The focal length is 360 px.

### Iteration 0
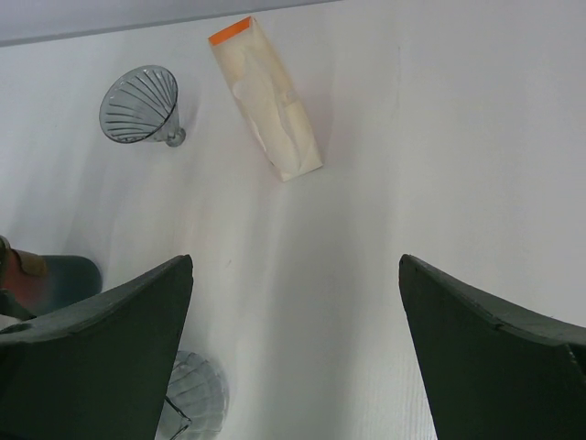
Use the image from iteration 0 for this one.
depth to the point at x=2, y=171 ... 22.6 inches

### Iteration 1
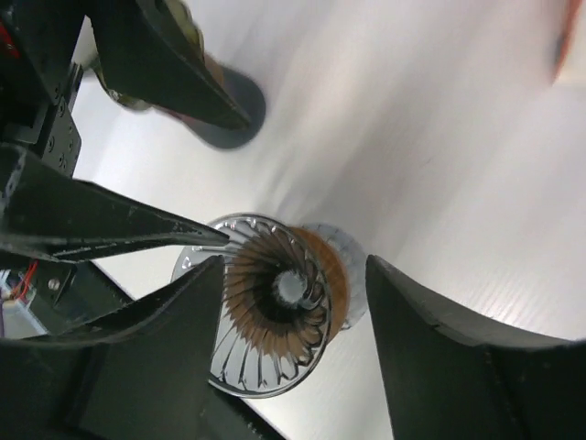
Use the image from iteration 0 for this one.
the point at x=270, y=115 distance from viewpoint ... 14.7 inches
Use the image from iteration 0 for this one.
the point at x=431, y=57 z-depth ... 17.7 inches
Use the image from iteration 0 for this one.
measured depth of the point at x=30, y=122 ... 23.3 inches
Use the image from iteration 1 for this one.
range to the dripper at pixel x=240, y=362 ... 9.2 inches
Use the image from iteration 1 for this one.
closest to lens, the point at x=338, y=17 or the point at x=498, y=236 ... The point at x=498, y=236
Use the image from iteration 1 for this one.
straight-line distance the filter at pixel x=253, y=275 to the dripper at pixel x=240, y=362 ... 2.6 inches
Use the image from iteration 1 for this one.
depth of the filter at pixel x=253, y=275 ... 10.9 inches
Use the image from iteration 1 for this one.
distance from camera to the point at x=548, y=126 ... 11.8 inches
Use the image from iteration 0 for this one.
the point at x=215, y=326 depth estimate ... 16.2 inches
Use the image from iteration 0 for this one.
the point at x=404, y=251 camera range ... 15.2 inches
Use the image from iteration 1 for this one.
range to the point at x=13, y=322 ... 20.9 inches
